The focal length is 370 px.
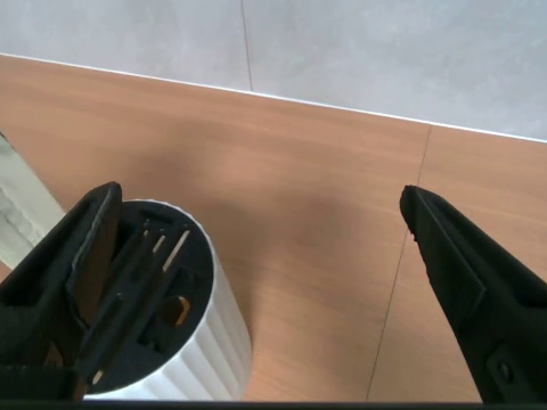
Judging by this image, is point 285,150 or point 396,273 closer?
point 396,273

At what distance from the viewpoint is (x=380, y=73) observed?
1.897 feet

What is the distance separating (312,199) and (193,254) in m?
0.31

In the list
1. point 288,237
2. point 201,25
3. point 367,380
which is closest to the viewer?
point 367,380

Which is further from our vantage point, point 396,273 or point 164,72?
point 164,72

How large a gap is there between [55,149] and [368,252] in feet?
1.88

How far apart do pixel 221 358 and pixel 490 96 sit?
510mm

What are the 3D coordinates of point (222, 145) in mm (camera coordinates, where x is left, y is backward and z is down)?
(87, -628, -102)

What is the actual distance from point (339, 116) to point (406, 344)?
38.2 centimetres

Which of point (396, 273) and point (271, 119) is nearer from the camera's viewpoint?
point (396, 273)

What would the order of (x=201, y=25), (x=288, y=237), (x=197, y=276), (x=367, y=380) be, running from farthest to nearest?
1. (x=201, y=25)
2. (x=288, y=237)
3. (x=367, y=380)
4. (x=197, y=276)

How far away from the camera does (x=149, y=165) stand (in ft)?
1.99

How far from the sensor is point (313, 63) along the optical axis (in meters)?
0.60

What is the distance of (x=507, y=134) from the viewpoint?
1.910 feet

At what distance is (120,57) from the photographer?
2.445ft

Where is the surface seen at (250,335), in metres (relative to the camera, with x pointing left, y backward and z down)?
(0.027, -0.420, 0.147)

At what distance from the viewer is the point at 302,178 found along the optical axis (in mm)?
567

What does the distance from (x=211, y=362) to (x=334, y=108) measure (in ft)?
1.69

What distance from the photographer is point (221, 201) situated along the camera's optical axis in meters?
0.55

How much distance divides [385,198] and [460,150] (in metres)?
0.14

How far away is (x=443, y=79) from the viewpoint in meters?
0.55

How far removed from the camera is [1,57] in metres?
0.88

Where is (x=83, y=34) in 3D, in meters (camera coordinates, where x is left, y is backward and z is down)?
(0.395, -0.735, -0.356)
